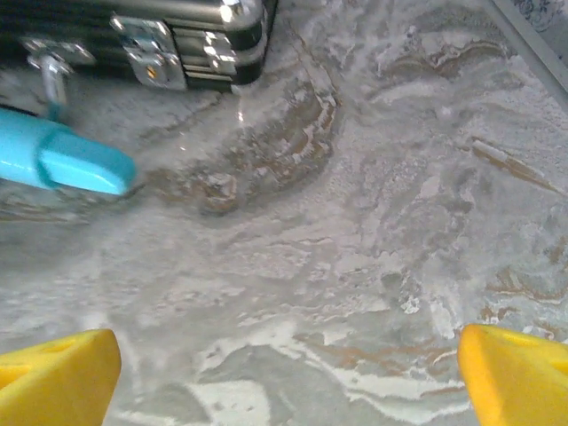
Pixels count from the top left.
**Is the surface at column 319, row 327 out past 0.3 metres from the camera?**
no

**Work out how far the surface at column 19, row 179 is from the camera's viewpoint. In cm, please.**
about 15.9 centimetres

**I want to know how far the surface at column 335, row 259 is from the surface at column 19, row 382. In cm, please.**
about 12.6 centimetres

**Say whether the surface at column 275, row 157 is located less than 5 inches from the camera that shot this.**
no

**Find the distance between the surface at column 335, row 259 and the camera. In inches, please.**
about 6.5 inches

